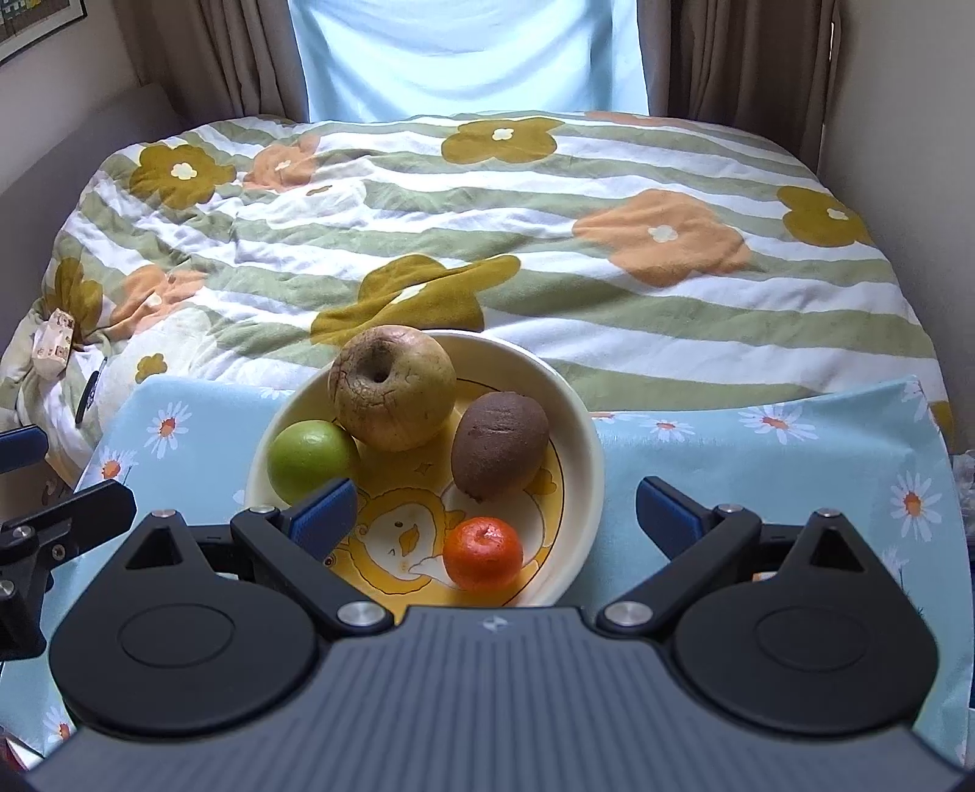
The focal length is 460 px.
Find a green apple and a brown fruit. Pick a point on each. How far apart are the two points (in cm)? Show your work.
Green apple: pixel (312, 452), depth ~ 22.2 cm
Brown fruit: pixel (503, 432), depth ~ 23.2 cm
Offset across the image ~ 10.0 cm
Depth offset = 23.2 - 22.2 = 1.0 cm
Straight-line distance = sqrt(offset across the image**2 + depth offset**2) = sqrt(10.0**2 + 1.0**2) = 10.0 cm
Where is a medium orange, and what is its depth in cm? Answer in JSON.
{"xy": [482, 551], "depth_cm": 19.7}
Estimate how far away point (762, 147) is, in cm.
90.2
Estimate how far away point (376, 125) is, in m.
1.04
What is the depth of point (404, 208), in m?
0.81
